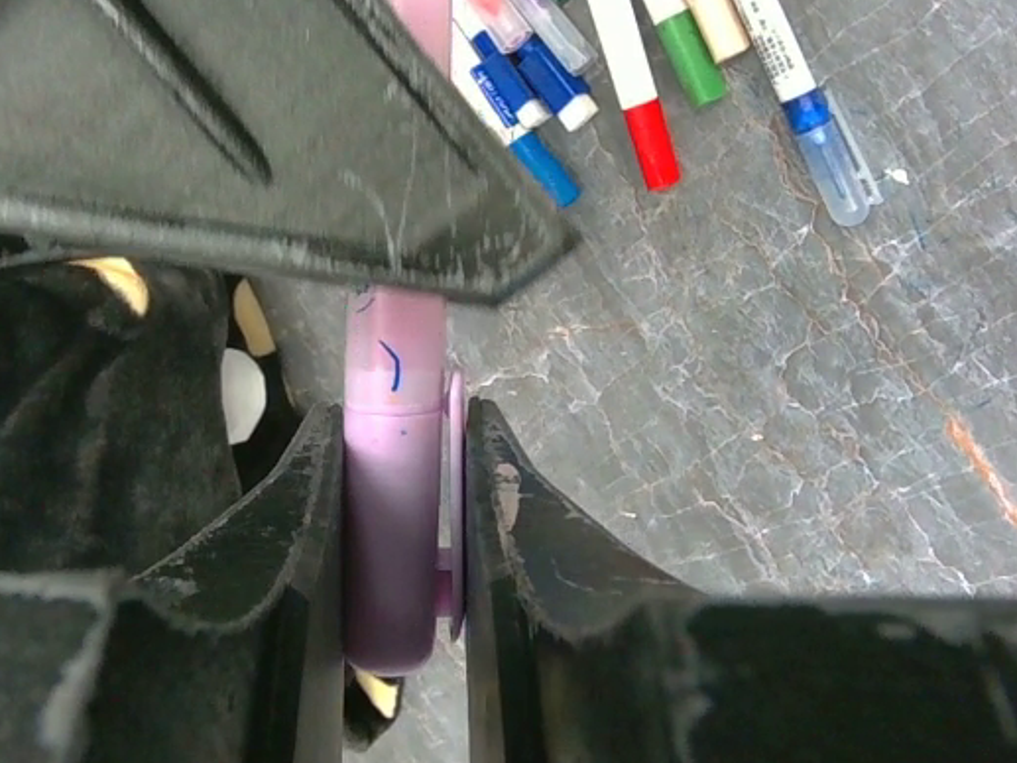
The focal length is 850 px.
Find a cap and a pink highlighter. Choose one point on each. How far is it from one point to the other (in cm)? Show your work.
Cap: pixel (675, 32), depth ≈ 27.2 cm
Pink highlighter: pixel (404, 588), depth ≈ 11.7 cm
Offset in the image plane ≈ 15.3 cm
Depth offset = 27.2 - 11.7 = 15.5 cm
Total distance = √(offset in the image plane² + depth offset²) = √(15.3² + 15.5²) = 21.8 cm
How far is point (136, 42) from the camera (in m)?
0.096
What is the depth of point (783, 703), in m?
0.032
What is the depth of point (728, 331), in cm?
30.6
